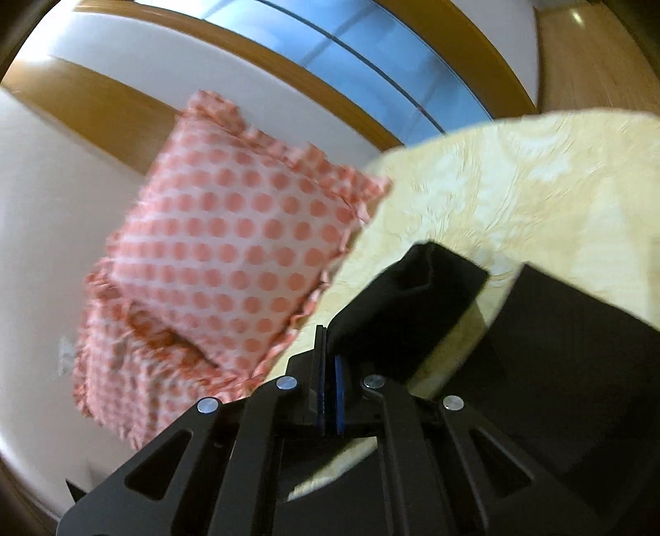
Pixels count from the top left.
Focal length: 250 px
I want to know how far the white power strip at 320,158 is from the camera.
The camera can't see the white power strip from here.
